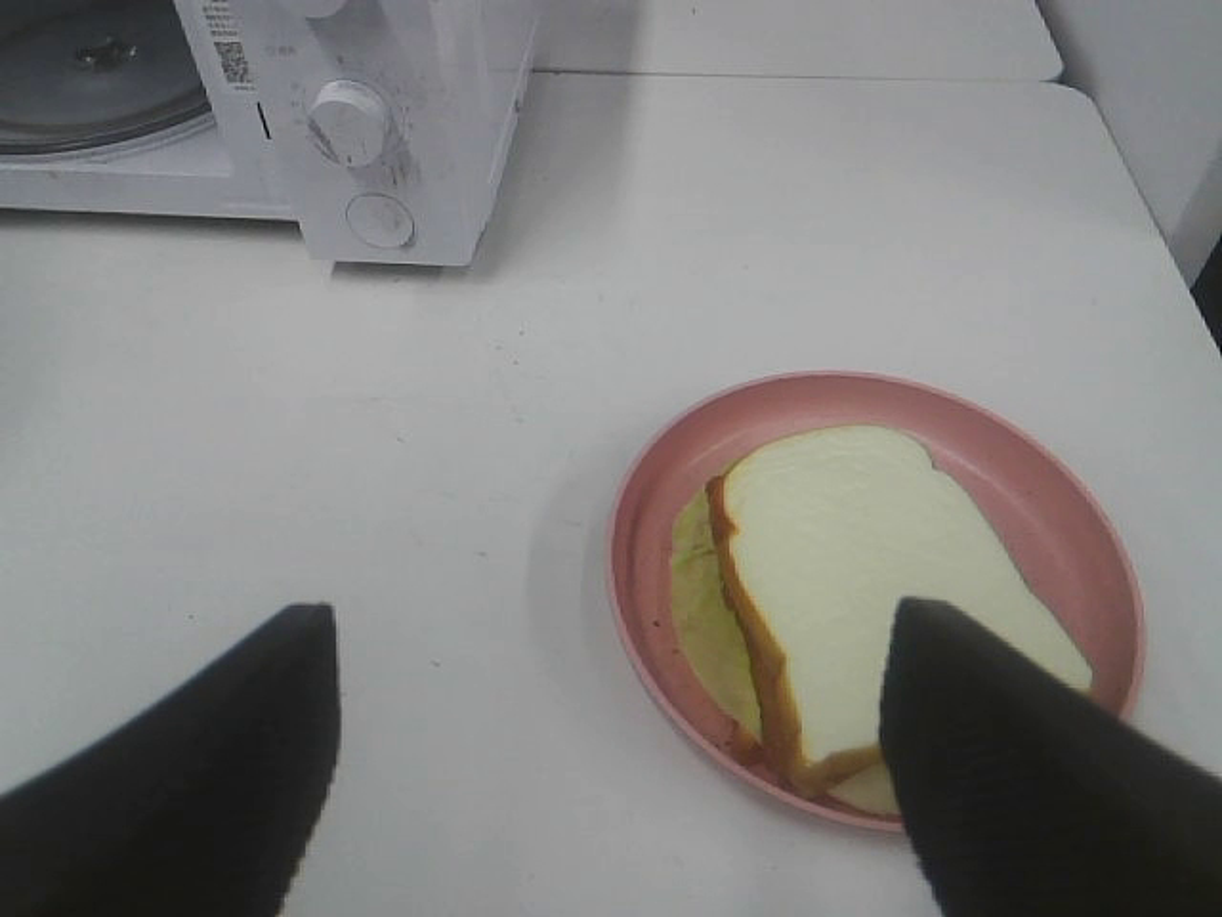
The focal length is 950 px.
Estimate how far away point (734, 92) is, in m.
0.683
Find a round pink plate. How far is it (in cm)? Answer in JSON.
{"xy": [1062, 543], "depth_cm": 41.0}
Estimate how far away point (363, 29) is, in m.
0.433
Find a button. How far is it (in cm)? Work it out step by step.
Location: (384, 224)
Edges: (348, 220), (413, 220)
Size in the image = 413 - 348 = 65 px
Physical size: about 3.6 cm
Distance from the camera = focal length * physical size / size in the image = 950 * 3.6 / 65 = 52.6 cm
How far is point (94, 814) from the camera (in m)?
0.072
